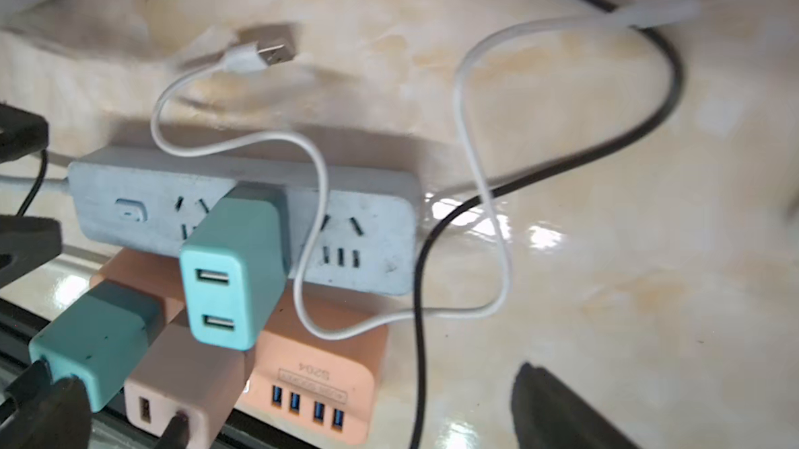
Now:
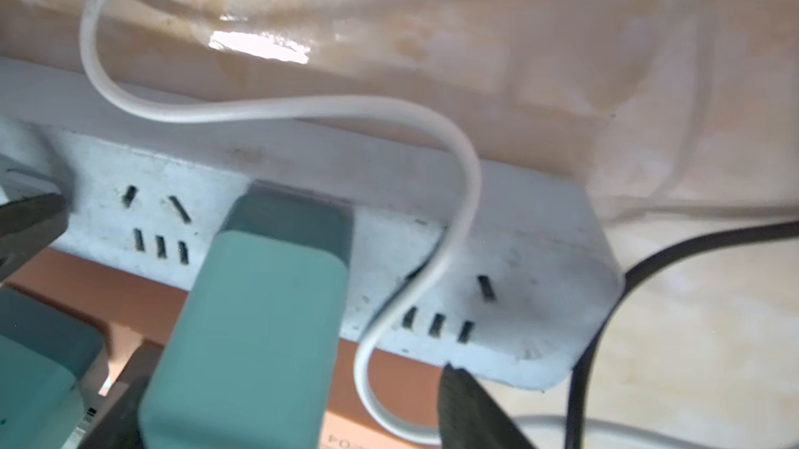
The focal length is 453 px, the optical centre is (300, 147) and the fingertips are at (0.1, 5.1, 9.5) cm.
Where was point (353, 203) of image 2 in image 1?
[284, 186]
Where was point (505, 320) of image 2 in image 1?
[371, 246]
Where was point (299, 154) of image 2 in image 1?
[261, 170]
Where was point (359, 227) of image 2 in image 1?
[289, 200]
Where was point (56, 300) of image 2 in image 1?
[135, 287]
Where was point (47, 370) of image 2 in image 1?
[129, 316]
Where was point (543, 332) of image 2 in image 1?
[391, 250]
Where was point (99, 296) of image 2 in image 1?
[159, 282]
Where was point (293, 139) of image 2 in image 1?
[259, 164]
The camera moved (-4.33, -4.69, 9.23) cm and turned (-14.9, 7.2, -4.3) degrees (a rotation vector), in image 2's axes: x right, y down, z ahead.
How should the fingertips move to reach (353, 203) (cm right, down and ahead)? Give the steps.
Same point in image 1: (284, 186)
Lens distortion: small
Without the rotation = (284, 186) rotated by (14.9, -7.2, 4.3) degrees = (227, 63)
Shift in y = 63 - 203 = -140 px
Pixels from centre = 63 - 147 = -84 px
Depth = (focal length * move down - pixels from centre * move ahead) / shift = (453 * (-4.69) - (-84) * 9.23) / (-140) = (-2124.57 - (-775.32)) / (-140) = -1349.25 / (-140) = 9.6 cm
Right of the camera = (x - centre x) * depth / focal length = (353 - 300) * 9.6 / 453 = 1.1 cm
Down from the camera = (y - centre y) * depth / focal length = (203 - 147) * 9.6 / 453 = 1.2 cm
Offset = (right, down, depth) - fingertips = (1.1, 1.2, 9.6) - (0.1, 5.1, 9.5) = (1.0, -3.9, 0.1) cm
If I closed now, would that point be between the fingertips? no
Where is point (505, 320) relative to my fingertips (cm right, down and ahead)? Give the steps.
Same point in image 1: (371, 246)
Lens distortion: small
Without the rotation = (371, 246) rotated by (14.9, -7.2, 4.3) degrees = (309, 129)
Shift in x = 309 - 505 = -196 px
Pixels from centre = 309 - 300 = 9 px
Depth = (focal length * move right - pixels from centre * move ahead) / shift = (453 * (-4.33) - 9 * 9.23) / (-196) = (-1961.49 - 83.07) / (-196) = -2044.56 / (-196) = 10.4 cm
Right of the camera ≈ 4.7 cm
Down from the camera ≈ 3.7 cm
Offset = (right, down, depth) - fingertips = (4.7, 3.7, 10.4) - (0.1, 5.1, 9.5) = (4.6, -1.4, 0.9) cm
If I closed now, would that point be between the fingertips? maybe
